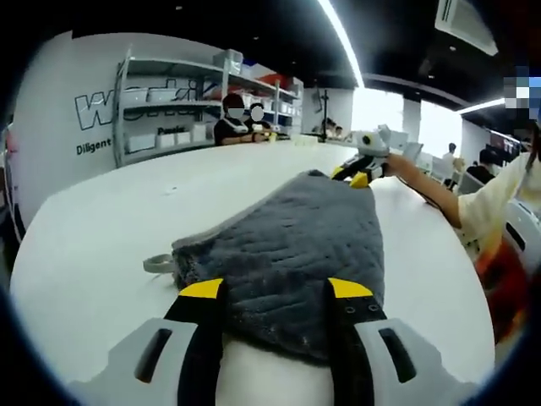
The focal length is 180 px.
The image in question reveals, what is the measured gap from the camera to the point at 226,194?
1.124ft

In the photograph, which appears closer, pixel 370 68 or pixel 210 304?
pixel 210 304

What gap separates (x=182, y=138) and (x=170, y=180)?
217.6 cm

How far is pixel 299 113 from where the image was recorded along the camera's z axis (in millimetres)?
4786

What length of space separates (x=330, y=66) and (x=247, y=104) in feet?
9.52

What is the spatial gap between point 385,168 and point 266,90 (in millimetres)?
3836

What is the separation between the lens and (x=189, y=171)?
508 mm

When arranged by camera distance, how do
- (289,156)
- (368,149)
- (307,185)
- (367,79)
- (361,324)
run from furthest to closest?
(367,79), (289,156), (368,149), (307,185), (361,324)

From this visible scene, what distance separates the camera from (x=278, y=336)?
0.259 ft

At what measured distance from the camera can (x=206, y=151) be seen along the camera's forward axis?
91.8 centimetres

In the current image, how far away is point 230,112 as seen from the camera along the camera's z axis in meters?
1.59

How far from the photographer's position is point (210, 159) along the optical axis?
70.1cm

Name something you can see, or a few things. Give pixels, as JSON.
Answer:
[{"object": "long grey quilted towel", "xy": [305, 245]}]

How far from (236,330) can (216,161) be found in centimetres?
63.9

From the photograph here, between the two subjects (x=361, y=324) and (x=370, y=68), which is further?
(x=370, y=68)

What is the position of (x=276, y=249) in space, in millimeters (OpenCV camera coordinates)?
(2, 39, 146)

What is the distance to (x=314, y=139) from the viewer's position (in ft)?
4.62

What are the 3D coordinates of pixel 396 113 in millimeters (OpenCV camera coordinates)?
(3929, -2885, 4267)
